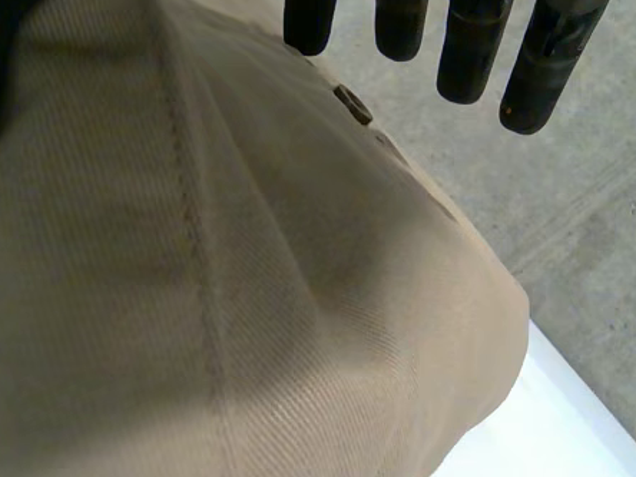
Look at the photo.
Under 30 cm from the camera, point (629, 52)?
No

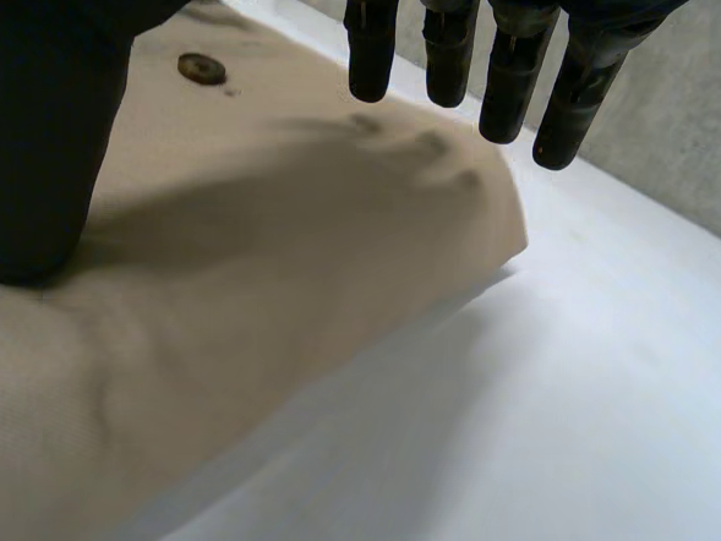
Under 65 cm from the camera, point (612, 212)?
Yes

